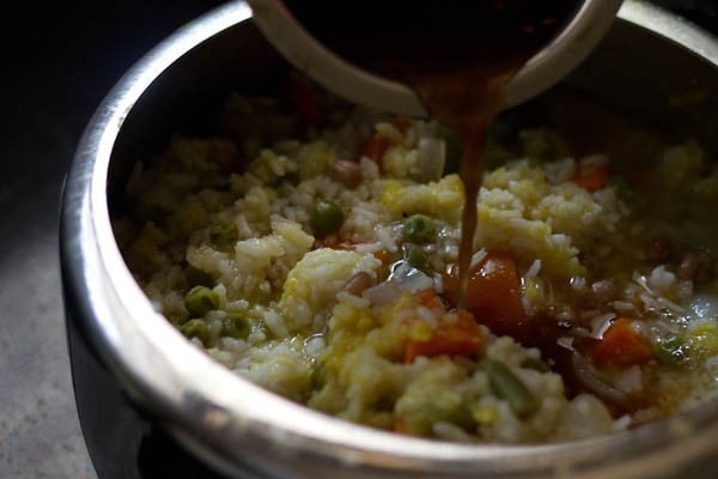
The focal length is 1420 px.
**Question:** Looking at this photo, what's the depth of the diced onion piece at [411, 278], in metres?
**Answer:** Approximately 0.359 metres.

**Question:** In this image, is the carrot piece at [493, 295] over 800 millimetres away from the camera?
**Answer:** No.

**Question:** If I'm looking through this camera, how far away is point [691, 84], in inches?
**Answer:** Estimated at 15.6 inches.

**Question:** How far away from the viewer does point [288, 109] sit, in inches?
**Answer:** I'd say 16.3 inches.

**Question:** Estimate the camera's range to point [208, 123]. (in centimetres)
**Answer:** Roughly 40.4 centimetres.

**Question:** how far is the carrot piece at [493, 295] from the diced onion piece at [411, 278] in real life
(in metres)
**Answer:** That's roughly 0.021 metres.

